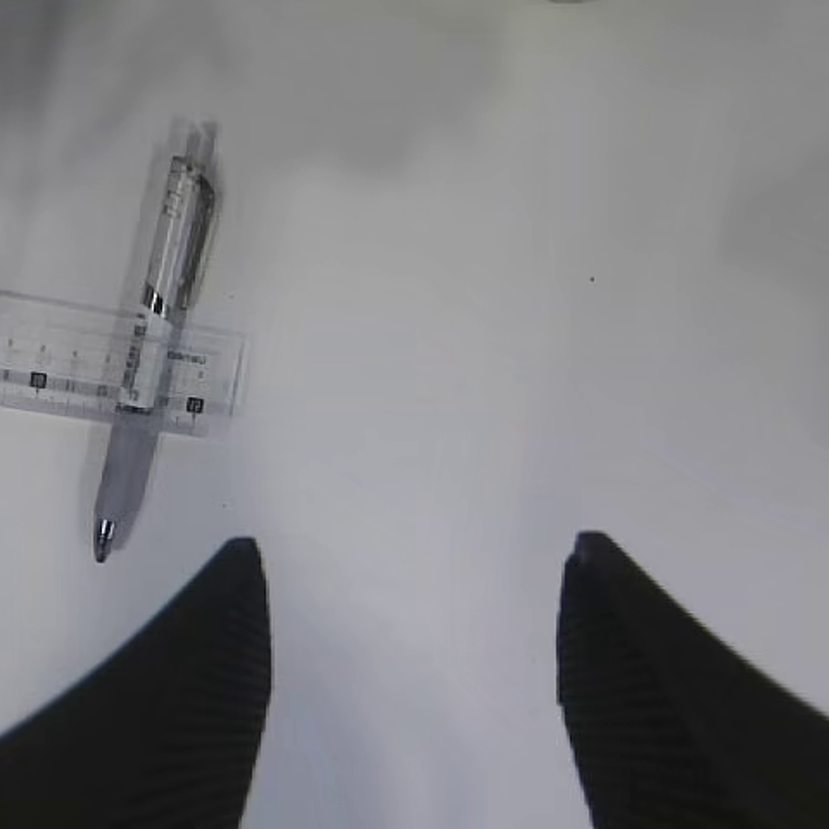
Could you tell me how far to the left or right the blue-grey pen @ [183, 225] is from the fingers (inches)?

2.8in left

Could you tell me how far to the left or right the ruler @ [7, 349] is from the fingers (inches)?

5.0in left

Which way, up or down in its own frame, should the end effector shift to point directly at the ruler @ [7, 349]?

down

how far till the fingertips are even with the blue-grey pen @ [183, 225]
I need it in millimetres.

roughly 179mm

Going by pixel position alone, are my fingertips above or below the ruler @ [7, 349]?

below

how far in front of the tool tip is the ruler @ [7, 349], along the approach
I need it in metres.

roughly 0.159m

